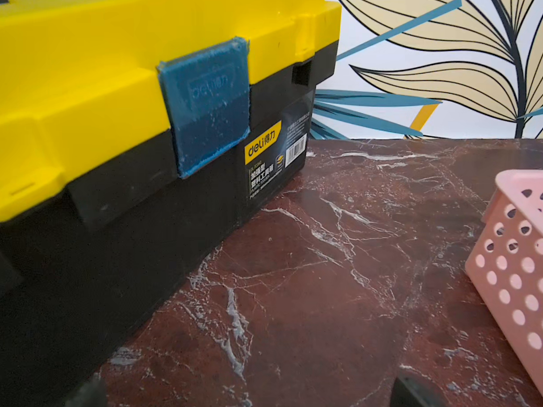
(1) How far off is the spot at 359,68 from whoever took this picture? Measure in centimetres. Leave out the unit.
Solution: 41.0
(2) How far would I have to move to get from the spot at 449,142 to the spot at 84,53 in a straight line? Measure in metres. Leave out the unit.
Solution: 0.439
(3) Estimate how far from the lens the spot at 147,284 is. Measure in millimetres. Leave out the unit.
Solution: 192
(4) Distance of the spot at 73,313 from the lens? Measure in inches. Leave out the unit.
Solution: 5.7
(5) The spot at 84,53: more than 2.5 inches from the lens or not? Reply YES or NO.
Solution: YES
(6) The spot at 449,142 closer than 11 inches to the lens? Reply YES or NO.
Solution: NO
